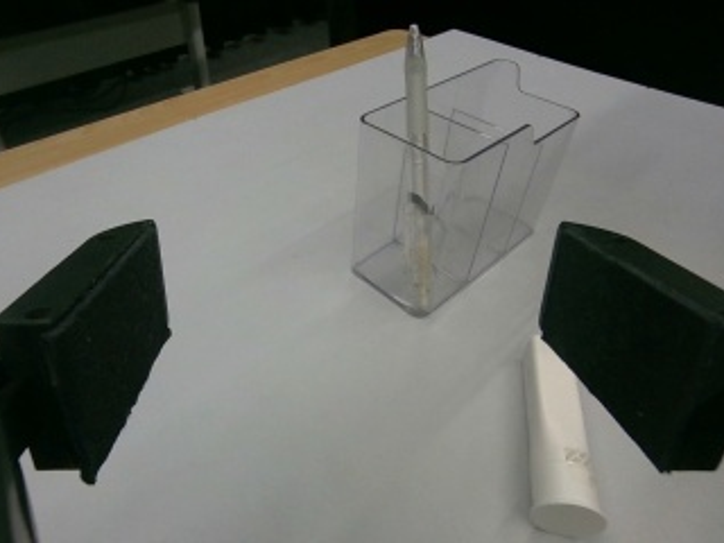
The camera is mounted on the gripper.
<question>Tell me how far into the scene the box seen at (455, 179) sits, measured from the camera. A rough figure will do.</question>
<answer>22 cm</answer>
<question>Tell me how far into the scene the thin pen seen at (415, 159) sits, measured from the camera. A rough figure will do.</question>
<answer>23 cm</answer>
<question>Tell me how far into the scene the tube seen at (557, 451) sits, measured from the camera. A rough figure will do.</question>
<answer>21 cm</answer>
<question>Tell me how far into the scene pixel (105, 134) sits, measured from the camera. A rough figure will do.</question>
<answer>46 cm</answer>
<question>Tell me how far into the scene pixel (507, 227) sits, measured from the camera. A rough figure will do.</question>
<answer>31 cm</answer>
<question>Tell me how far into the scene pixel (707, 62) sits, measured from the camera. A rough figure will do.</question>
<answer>73 cm</answer>
